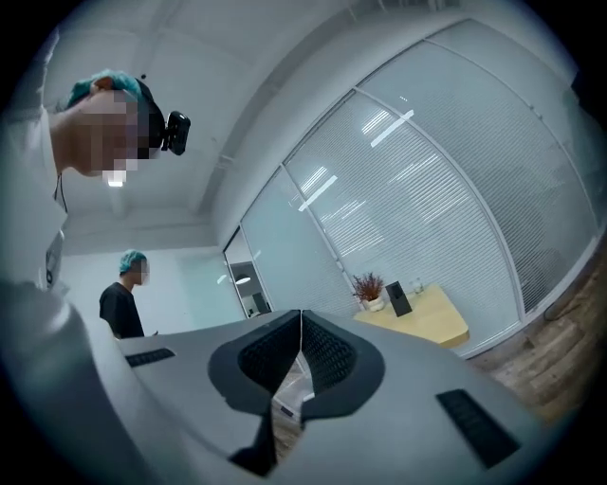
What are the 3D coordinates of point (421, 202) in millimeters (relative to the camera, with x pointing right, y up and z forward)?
(782, 255, 777)

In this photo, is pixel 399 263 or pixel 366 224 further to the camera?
pixel 366 224

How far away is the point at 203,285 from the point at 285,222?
198.3 centimetres

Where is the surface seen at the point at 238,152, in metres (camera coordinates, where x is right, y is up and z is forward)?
(-1.124, 1.523, 2.101)

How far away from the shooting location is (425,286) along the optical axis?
77.5 cm

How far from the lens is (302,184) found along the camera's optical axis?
1368mm

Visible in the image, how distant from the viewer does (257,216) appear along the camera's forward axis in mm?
1812

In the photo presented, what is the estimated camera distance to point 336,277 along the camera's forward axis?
118.1cm

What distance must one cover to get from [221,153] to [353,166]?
2.121m

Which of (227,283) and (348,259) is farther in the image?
(227,283)

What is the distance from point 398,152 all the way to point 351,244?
789mm

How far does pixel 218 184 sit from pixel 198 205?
0.604 meters

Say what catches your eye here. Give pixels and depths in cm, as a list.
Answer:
- holder (399,297): 62.6 cm

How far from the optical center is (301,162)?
53.80 inches

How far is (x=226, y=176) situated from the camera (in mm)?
2379

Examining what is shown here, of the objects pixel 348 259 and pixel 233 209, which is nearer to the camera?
pixel 348 259

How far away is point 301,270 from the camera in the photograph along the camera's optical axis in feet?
4.617

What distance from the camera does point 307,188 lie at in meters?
1.329
